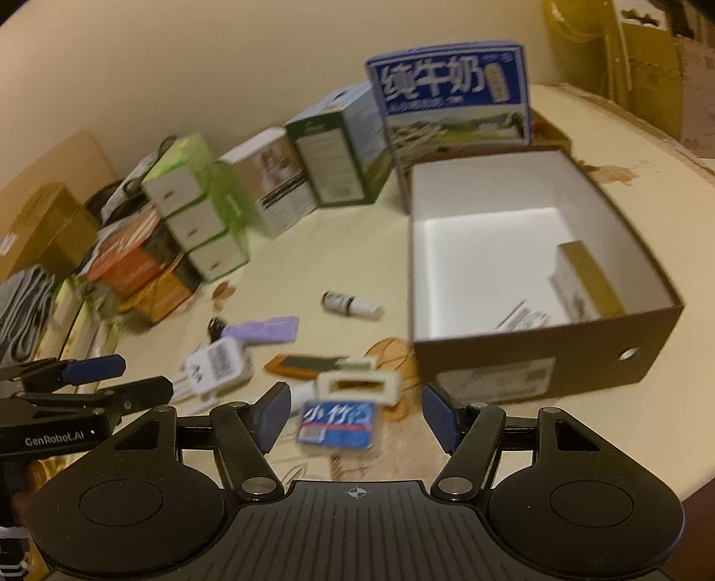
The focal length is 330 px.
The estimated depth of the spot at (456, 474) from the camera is 0.06 metres.
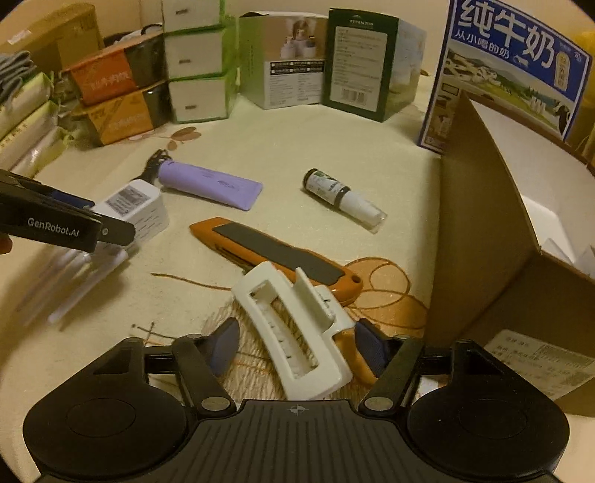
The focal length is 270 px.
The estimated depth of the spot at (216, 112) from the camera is 0.40 metres.
